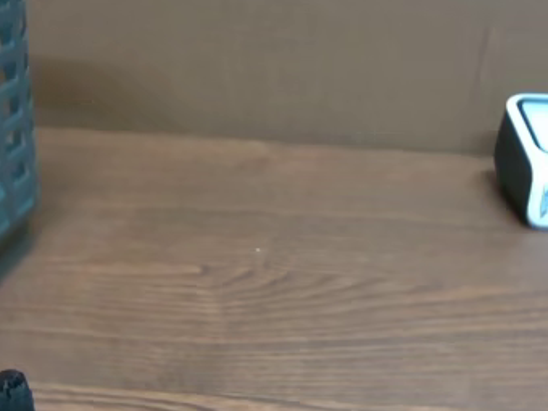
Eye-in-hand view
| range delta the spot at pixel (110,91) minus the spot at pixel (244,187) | 10.7 cm. |
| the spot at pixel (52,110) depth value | 64.9 cm. |
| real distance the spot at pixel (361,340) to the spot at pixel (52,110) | 49.3 cm. |
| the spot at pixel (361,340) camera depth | 33.9 cm. |
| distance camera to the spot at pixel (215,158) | 57.7 cm. |
